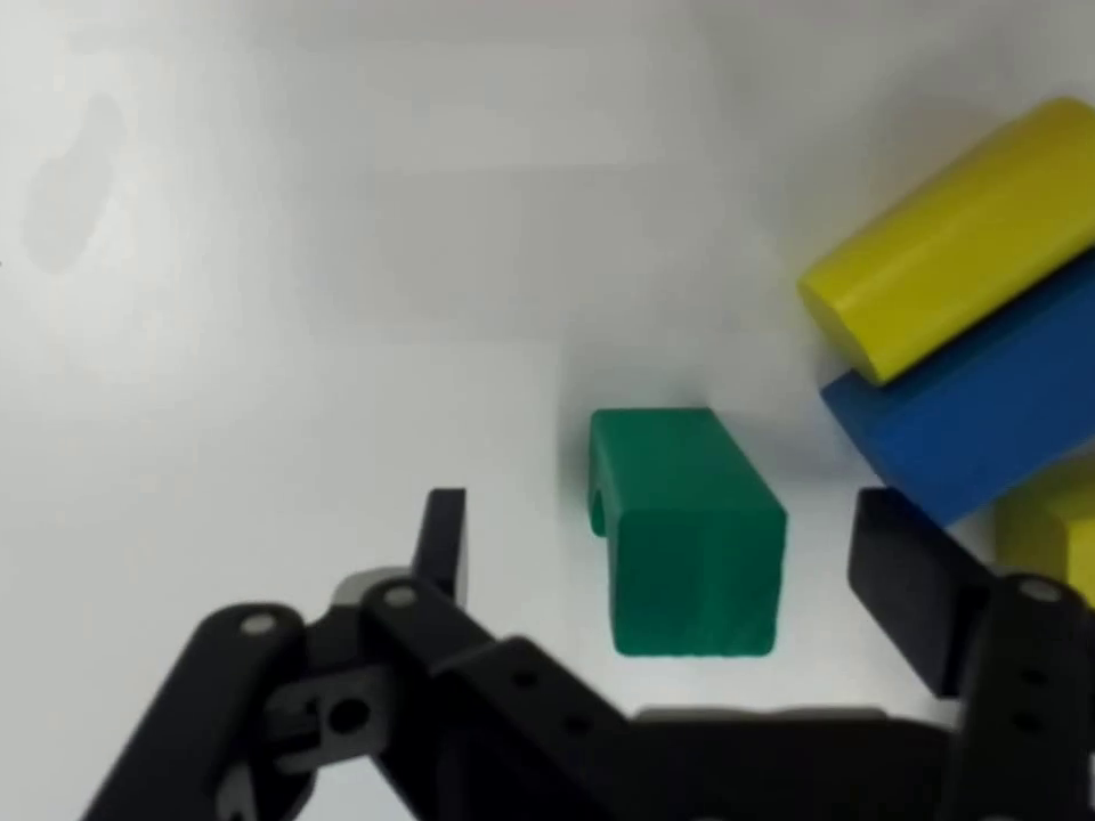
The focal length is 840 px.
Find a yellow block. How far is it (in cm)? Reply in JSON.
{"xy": [1047, 184], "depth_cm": 15.8}
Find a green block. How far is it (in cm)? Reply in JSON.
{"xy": [688, 517], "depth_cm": 14.5}
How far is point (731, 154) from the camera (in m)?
0.183
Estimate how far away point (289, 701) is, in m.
0.106
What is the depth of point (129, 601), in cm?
22.0
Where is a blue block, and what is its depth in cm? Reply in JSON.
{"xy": [1078, 351], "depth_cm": 16.3}
